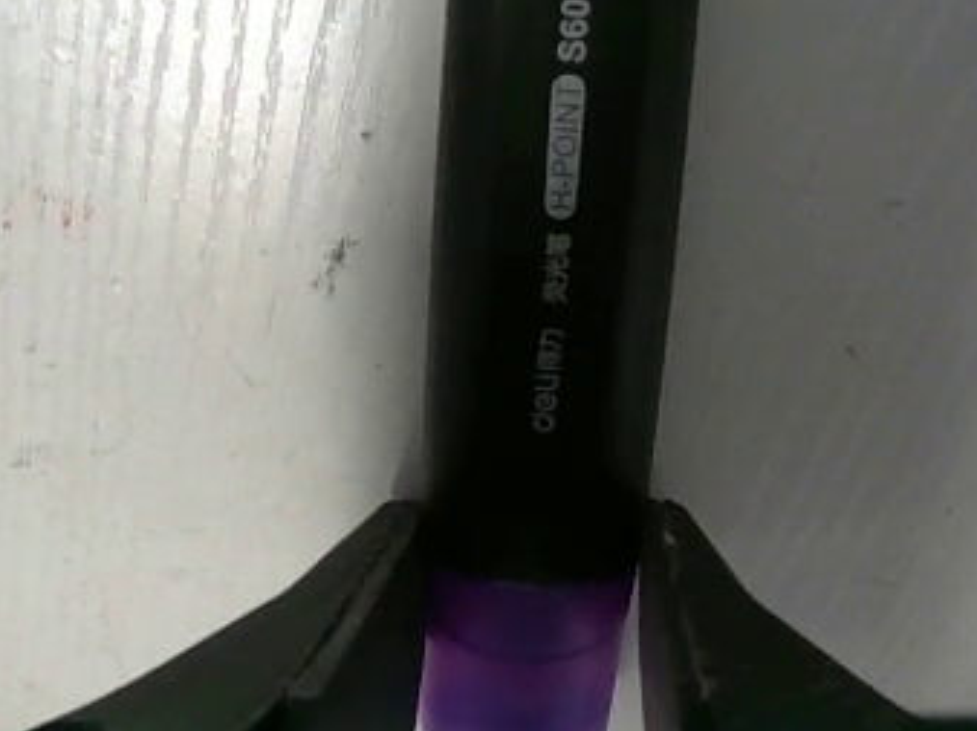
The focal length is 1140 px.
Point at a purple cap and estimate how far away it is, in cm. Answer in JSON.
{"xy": [521, 668], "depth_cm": 13.8}
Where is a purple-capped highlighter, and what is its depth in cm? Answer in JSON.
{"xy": [573, 4], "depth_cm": 10.8}
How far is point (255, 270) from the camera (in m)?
0.13
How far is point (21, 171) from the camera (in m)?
0.12
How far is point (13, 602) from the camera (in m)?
0.15
